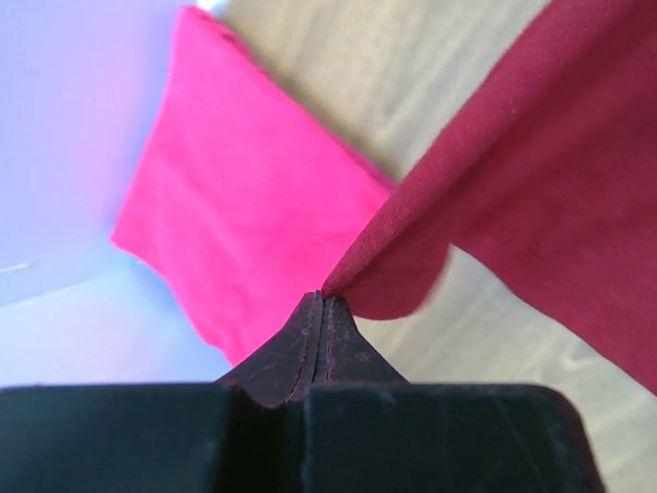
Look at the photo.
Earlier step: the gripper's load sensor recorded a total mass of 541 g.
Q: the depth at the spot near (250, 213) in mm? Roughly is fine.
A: Approx. 310 mm.
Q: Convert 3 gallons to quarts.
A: 3 gallons is equal to 12 quarts.
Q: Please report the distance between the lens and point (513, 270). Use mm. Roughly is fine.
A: Approx. 229 mm.
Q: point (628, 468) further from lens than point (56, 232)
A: Nope.
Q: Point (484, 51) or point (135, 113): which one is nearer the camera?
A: Point (484, 51).
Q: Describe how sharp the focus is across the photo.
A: Soft and slightly blurry overall
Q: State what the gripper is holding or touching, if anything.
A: The gripper is pinching the edge of a dark red cloth.
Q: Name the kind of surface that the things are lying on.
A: A light wood-grain surface
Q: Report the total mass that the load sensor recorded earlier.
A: The load sensor recorded a total mass of 541 g.
